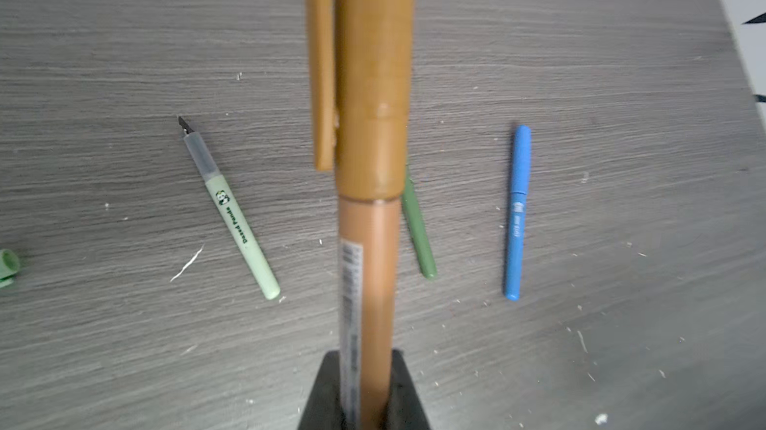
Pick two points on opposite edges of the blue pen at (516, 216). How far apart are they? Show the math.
Physical span ≈ 13.8 cm
Edges: (509, 298), (524, 126)
Span in pixels = √((524 - 509)² + (298 - 126)²) = 173 px
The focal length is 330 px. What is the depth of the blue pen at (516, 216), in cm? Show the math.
Distance from the camera = focal length × physical span / span in pixels = 330 × 13.8 / 173 = 26.3 cm
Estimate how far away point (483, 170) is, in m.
0.28
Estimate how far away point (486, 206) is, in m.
0.28
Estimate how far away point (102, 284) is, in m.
0.19
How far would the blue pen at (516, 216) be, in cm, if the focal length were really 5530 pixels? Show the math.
Distance from the camera = focal length × physical span / span in pixels = 5530 × 13.8 / 173 = 441.1 cm
